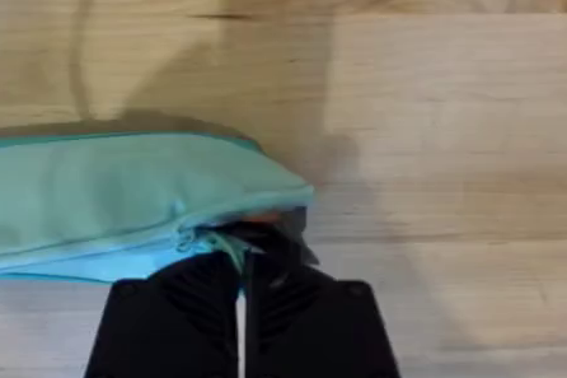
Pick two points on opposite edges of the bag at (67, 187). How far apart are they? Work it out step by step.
Physical span ≈ 8.1 cm
Edges: (66, 136), (70, 279)
Span in pixels = √((70 - 66)² + (279 - 136)²) = 143 px
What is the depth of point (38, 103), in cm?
25.7
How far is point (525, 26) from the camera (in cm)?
25.2
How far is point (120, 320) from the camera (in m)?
0.152
